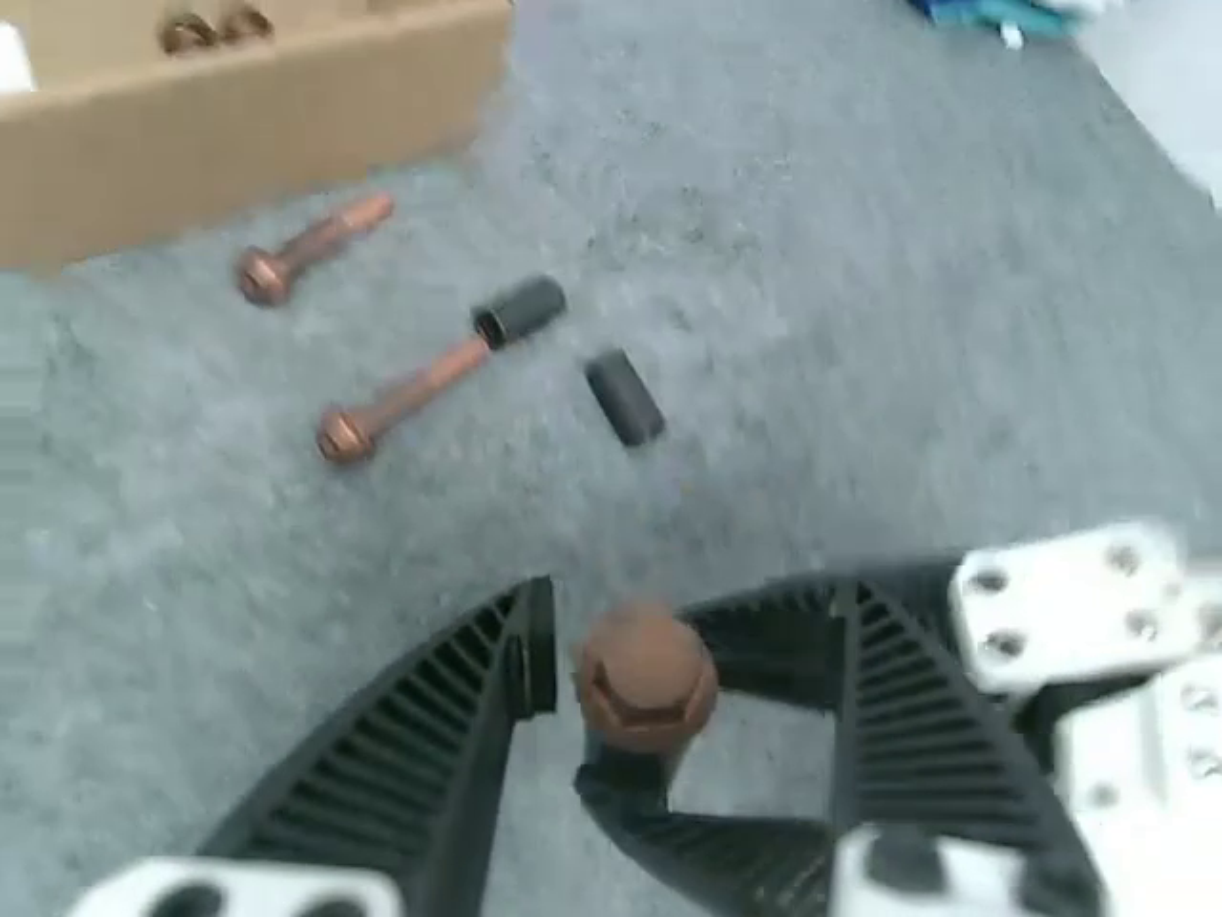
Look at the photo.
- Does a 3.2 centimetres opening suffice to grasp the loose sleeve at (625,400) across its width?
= Yes.
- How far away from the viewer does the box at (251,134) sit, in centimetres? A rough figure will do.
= 28
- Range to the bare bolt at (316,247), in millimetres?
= 313
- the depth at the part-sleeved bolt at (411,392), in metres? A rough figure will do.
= 0.30
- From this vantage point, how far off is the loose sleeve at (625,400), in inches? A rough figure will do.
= 13
